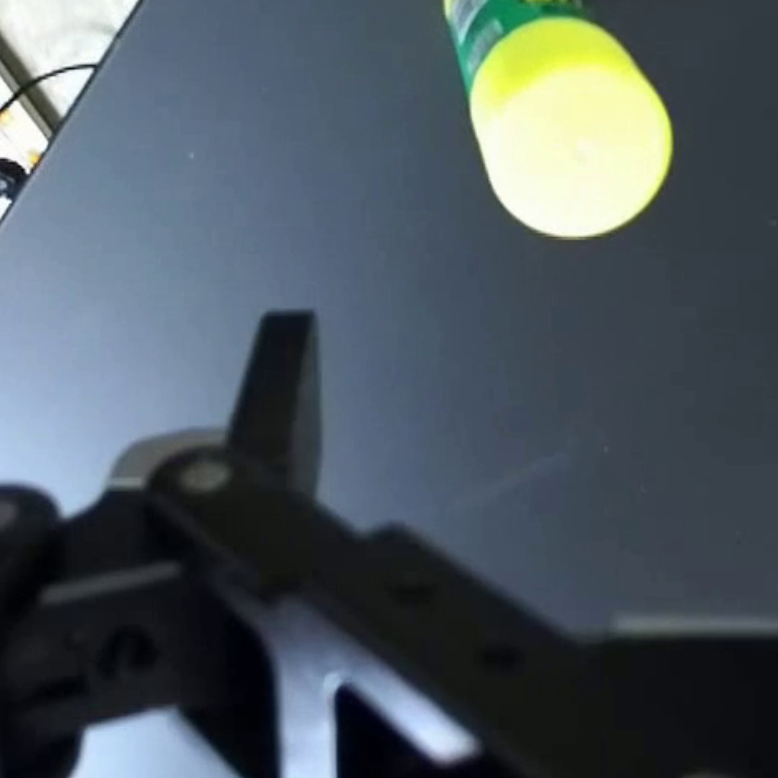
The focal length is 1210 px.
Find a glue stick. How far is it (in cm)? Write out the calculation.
Location: (565, 96)
Endpoints: (475, 141), (616, 39)
Size in the image = √((616 − 475)² + (141 − 39)²) = 174 px
Actual size ≈ 2.9 cm
Distance = focal length × actual size / size in the image = 1210 × 2.9 / 174 = 20.2 cm
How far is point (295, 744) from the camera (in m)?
0.099
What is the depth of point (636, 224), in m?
0.327
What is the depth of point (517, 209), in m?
0.203
